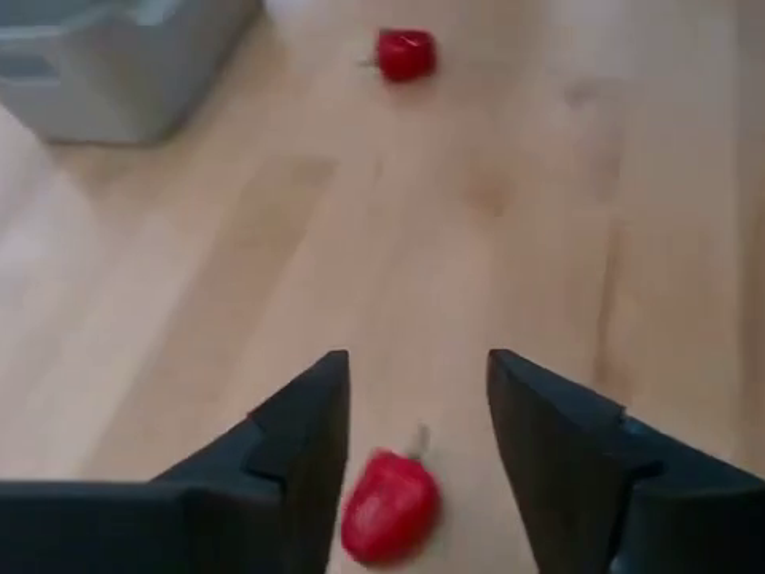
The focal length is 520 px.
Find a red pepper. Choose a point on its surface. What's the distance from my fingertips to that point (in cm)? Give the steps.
Where the fingertips would meet: at (418, 382), depth ≈ 11.0 cm
Red pepper: at (392, 507), depth ≈ 15.9 cm
Forward = object depth − fingertip depth = 15.9 − 11.0 = 4.9 cm
Right of the fingertips ≈ -0.3 cm
Down from the fingertips ≈ 4.7 cm
Distance = √(forward² + right² + down²) = √(4.9² + (-0.3)² + 4.7²) = 6.8 cm
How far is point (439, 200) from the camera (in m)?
0.257
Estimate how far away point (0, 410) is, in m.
0.239
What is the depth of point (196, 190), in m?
0.301
